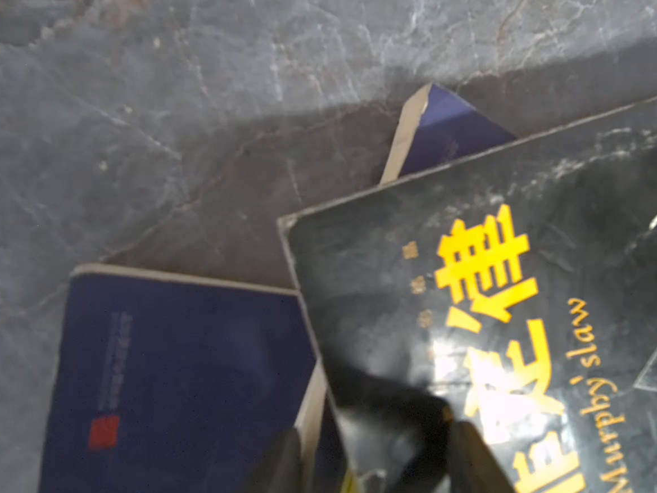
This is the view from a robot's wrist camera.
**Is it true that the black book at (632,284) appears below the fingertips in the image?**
No.

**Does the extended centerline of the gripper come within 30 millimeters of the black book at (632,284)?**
no

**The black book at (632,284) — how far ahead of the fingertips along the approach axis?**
About 3 centimeters, forward only.

